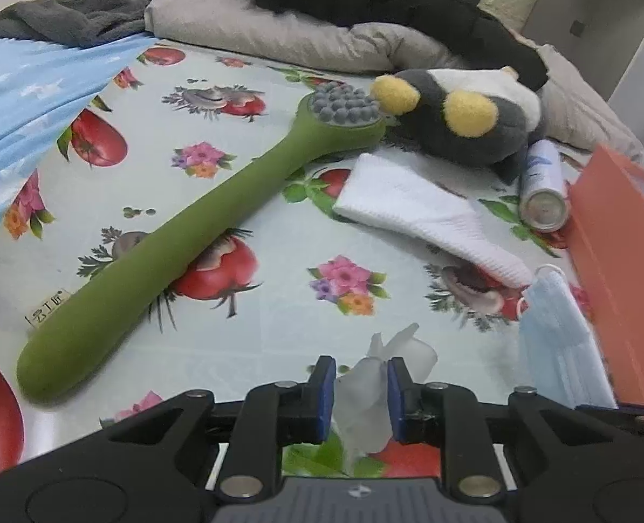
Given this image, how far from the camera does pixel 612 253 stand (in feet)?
1.07

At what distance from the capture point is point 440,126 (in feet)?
1.44

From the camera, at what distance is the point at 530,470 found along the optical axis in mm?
65

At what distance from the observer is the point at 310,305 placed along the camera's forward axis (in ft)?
0.87

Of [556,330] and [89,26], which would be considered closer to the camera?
[556,330]

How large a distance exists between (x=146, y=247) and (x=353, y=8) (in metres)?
0.61

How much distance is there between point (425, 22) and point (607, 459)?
70.6 centimetres

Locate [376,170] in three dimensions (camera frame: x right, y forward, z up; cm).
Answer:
(5.1, 37.6, 8.7)

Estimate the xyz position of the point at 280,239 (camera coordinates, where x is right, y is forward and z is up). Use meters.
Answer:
(-0.032, 0.304, 0.017)

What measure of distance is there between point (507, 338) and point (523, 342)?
4.9cm

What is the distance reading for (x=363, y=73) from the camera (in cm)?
63.4

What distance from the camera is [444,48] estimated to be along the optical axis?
60.4 centimetres

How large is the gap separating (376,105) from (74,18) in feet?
1.83

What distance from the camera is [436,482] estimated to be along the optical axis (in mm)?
58

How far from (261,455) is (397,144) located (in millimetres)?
458

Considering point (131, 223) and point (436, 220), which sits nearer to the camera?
point (131, 223)

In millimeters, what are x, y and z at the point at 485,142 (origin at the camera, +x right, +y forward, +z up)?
(177, 404, 133)

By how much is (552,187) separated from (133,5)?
0.79 m

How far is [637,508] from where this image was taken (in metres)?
0.04

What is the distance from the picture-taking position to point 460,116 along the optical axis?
38.0 cm

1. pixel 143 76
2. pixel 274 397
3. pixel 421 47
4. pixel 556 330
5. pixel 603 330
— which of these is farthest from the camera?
pixel 421 47

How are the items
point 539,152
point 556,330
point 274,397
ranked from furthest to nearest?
point 539,152, point 556,330, point 274,397
